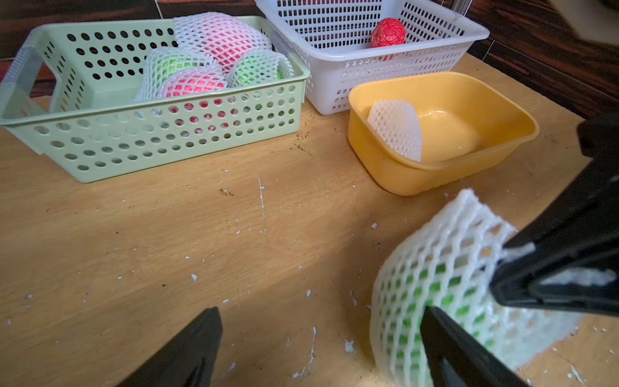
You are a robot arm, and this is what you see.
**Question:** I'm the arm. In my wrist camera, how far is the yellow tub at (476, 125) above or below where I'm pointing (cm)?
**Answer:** up by 2.4

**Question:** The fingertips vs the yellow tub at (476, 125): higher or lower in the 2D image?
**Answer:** lower

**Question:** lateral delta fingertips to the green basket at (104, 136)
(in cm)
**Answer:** left by 20.8

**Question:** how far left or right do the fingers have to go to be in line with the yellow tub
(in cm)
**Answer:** right by 26.0

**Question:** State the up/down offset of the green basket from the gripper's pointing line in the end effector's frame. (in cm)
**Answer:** up by 4.1

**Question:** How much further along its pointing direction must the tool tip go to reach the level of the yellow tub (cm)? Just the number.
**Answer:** 30.4

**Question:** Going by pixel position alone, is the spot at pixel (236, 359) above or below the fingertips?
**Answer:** below

